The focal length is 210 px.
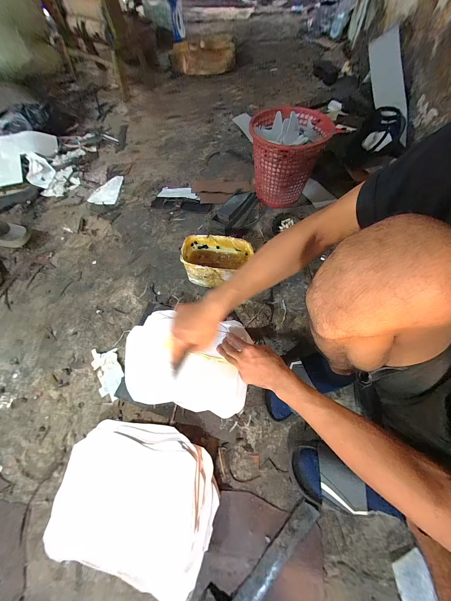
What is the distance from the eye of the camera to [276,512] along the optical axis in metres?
0.44

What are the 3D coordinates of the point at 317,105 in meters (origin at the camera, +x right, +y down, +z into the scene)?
(0.492, -1.045, 1.128)

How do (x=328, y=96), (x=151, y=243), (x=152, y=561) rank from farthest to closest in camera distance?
(x=328, y=96) > (x=151, y=243) > (x=152, y=561)

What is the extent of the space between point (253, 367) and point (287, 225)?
553mm

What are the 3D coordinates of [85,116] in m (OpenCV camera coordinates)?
(-0.802, -1.059, 1.216)

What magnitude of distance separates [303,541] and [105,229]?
41.08 inches

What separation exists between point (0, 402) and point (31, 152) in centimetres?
110.1

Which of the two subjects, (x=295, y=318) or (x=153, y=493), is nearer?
(x=153, y=493)

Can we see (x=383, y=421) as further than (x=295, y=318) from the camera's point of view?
No

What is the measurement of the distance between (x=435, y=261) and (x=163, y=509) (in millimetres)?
573

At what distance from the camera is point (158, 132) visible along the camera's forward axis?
1124 millimetres

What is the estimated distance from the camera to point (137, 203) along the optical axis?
2.919ft

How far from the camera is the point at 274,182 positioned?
0.72 m

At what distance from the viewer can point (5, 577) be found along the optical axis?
443mm

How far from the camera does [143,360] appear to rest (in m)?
0.52

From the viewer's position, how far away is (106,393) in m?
0.57

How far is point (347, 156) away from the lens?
2.852 feet

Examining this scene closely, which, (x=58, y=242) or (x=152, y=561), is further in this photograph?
(x=58, y=242)

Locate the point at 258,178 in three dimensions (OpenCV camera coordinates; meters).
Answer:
(0.120, -0.443, 0.768)

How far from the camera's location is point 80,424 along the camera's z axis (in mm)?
541

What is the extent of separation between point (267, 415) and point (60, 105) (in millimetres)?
1839

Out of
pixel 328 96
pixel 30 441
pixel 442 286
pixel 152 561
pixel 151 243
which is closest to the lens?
pixel 442 286

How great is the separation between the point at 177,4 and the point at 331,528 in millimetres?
3170
